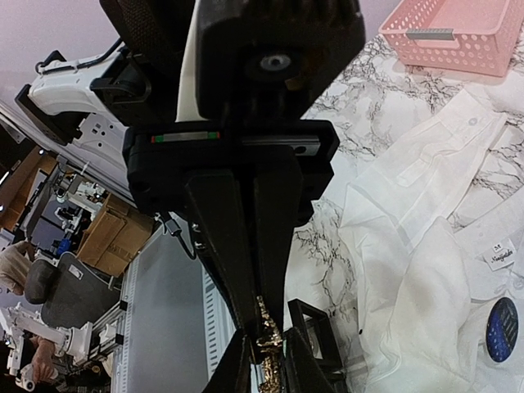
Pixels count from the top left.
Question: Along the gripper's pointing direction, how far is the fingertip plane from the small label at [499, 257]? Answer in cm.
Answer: about 8cm

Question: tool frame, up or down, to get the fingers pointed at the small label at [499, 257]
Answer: down

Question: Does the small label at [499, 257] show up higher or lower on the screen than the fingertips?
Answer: higher

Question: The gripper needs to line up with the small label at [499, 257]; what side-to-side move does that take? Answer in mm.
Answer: right by 217mm

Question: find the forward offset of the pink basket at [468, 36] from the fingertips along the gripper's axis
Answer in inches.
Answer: about 10in

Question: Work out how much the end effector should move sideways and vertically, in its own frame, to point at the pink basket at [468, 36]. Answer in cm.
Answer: right by 26cm / up by 17cm

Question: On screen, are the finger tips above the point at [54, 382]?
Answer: yes

